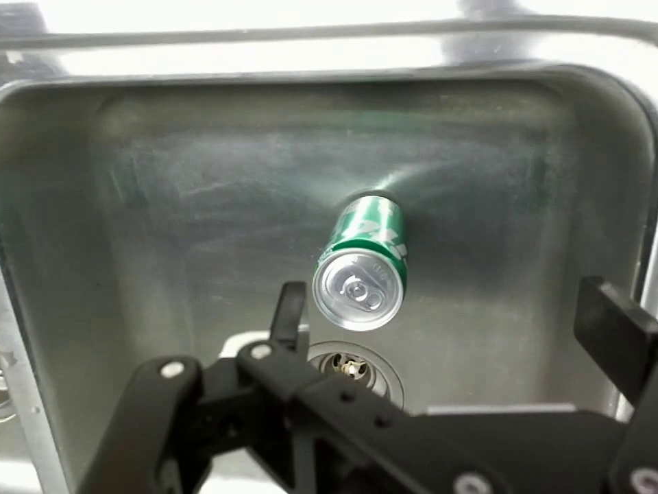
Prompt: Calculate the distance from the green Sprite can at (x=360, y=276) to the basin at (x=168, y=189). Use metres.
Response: They're about 0.187 m apart.

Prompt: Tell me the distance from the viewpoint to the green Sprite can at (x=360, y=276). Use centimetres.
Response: Somewhere near 28.9 cm.

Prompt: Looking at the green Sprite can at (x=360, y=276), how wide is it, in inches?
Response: About 2.0 in.

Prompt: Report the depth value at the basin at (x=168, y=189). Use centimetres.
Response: About 38.9 cm from the camera.

